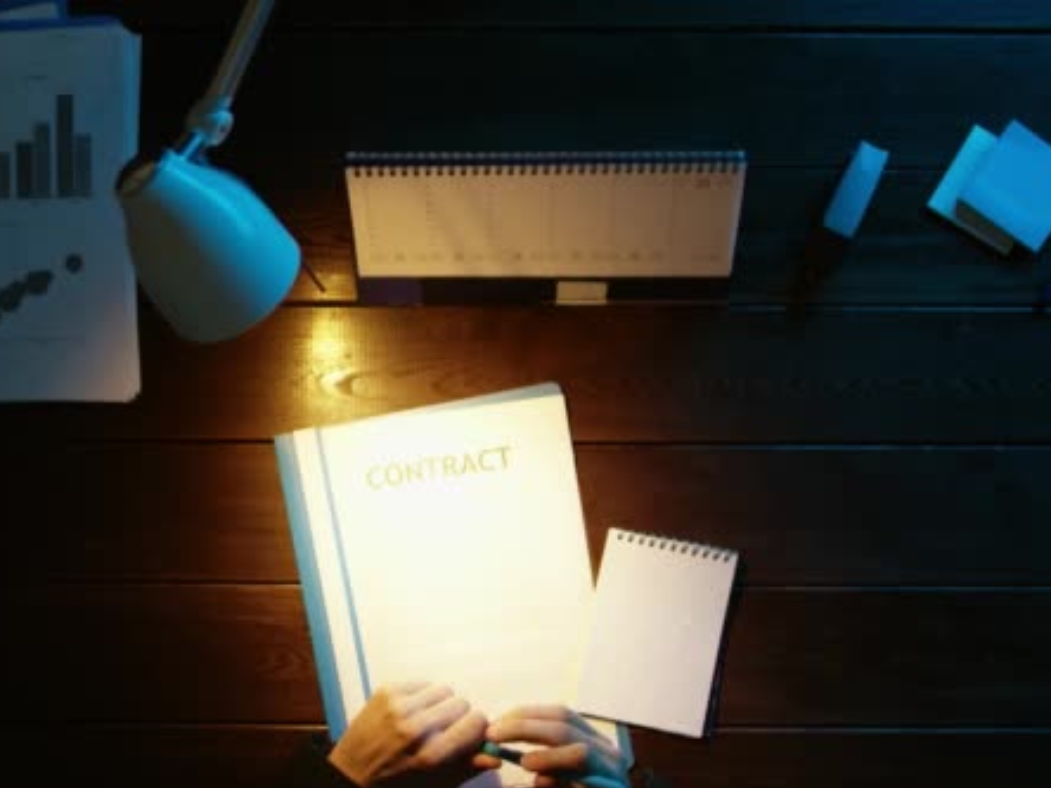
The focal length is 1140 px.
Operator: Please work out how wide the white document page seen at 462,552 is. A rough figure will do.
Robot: about 20 centimetres
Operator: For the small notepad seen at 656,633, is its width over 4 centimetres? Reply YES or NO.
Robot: YES
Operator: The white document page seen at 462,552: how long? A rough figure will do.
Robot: about 29 centimetres
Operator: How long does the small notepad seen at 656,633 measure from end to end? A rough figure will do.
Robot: about 14 centimetres
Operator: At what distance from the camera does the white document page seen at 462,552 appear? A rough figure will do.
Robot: about 85 centimetres
